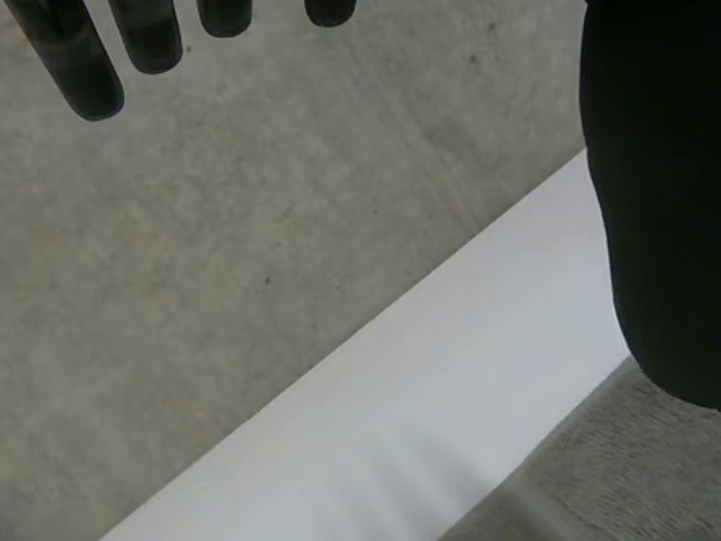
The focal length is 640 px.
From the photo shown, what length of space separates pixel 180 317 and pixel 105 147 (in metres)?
0.180

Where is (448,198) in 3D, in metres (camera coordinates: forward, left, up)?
(0.699, -0.096, 0.078)

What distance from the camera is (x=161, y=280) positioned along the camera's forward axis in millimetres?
635

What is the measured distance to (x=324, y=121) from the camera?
0.647 meters

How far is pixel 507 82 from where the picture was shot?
0.691m

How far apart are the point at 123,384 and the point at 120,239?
0.488 ft

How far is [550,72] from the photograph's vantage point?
70.3 cm

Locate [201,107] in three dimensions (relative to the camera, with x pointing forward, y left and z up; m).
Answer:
(0.612, 0.152, 0.157)

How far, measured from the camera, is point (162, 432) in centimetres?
66.6

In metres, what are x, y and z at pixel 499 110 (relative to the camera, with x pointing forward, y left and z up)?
(0.696, -0.150, 0.173)

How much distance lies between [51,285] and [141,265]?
85mm

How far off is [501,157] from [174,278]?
371 millimetres

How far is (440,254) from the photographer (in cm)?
71.1

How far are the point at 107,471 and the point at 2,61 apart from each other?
41.0cm

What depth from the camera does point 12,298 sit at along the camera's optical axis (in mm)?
602

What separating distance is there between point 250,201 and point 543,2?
14.83 inches

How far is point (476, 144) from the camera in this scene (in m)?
0.696

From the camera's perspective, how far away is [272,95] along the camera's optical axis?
628 mm
